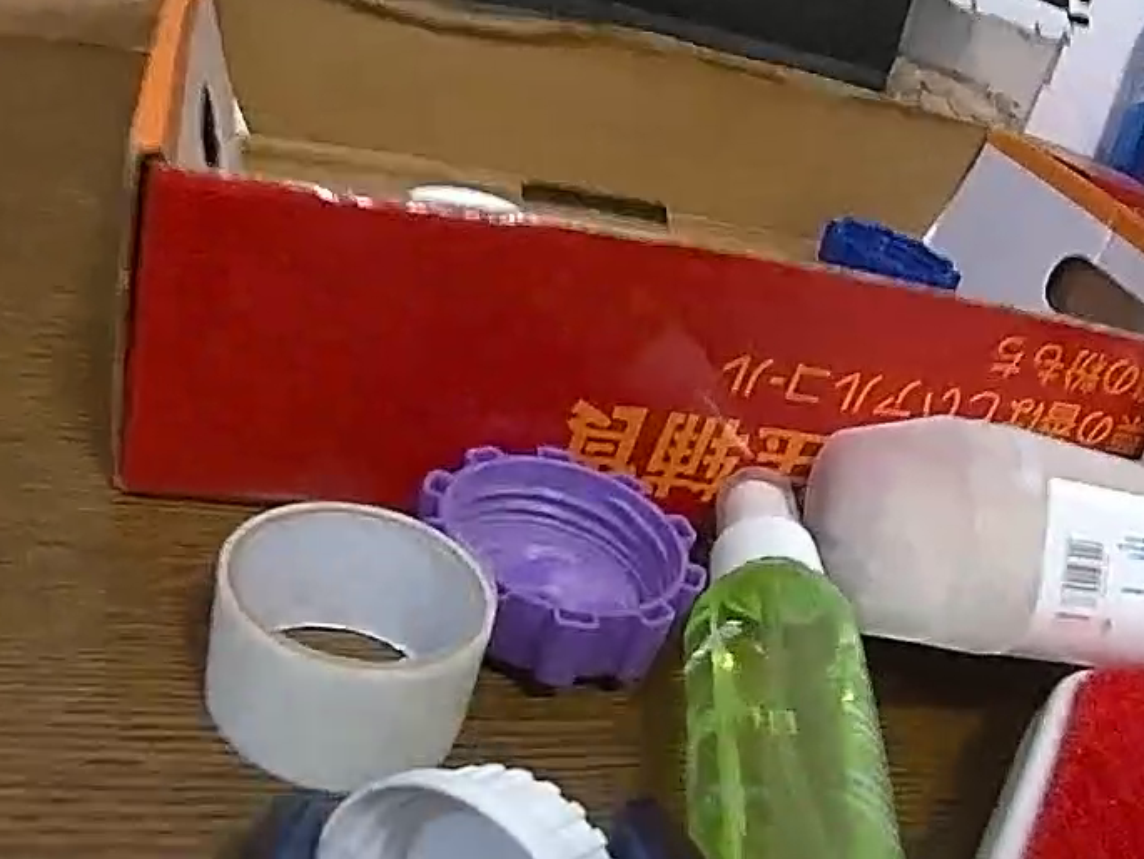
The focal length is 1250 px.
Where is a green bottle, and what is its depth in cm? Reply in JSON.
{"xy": [790, 724], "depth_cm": 18.3}
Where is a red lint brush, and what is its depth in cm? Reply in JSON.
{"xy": [1139, 819], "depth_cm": 18.0}
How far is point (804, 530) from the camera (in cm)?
24.2
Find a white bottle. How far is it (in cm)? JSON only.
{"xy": [1031, 543], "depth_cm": 20.6}
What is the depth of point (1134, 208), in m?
0.643
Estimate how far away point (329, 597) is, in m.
0.214
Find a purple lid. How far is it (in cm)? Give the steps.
Pixel: (556, 557)
Opposite edges: (417, 489), (671, 635)
Size in pixels = sqrt((671 - 417)^2 + (635 - 489)^2) = 293 px
Physical size: about 5.4 cm
Depth = focal length * physical size / size in pixels = 1250 * 5.4 / 293 = 23.0 cm
